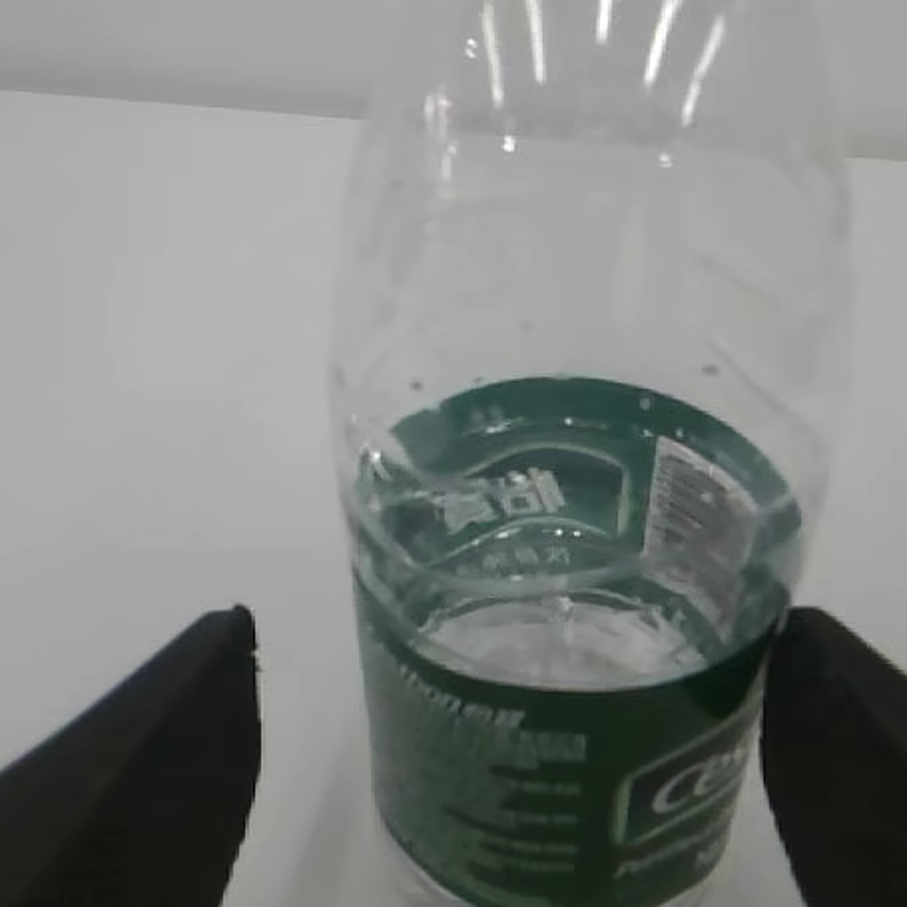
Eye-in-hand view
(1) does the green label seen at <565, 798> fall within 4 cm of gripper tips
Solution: Yes
